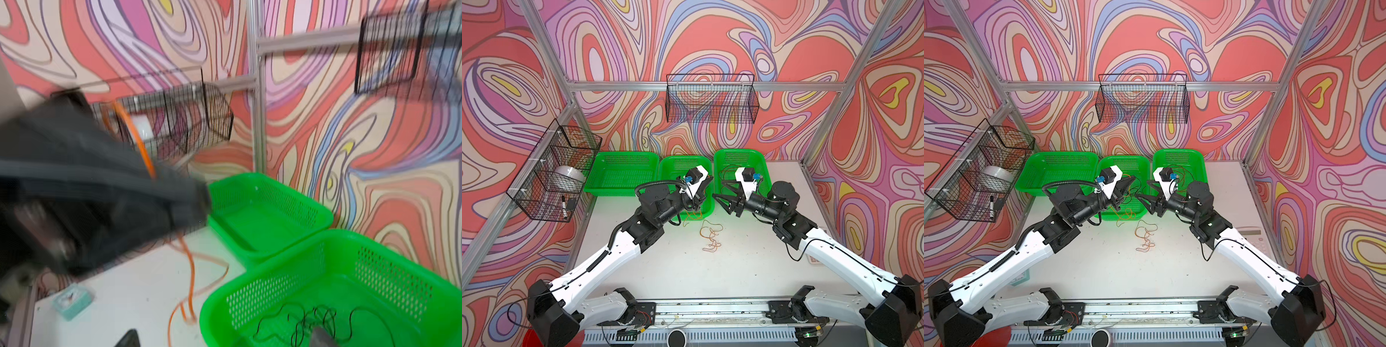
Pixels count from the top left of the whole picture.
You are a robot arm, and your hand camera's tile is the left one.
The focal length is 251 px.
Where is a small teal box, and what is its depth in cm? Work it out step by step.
Position in the image: (71, 303)
Edge pixels: (64, 289), (82, 311)
Span in pixels = sqrt((82 - 64)**2 + (311 - 289)**2) = 28 px
Physical span ~ 6.6 cm
Depth = focal length * physical span / span in pixels = 251 * 6.6 / 28 = 59.2 cm
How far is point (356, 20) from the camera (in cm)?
50.3
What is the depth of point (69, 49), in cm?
53.3
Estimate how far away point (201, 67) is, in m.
0.686
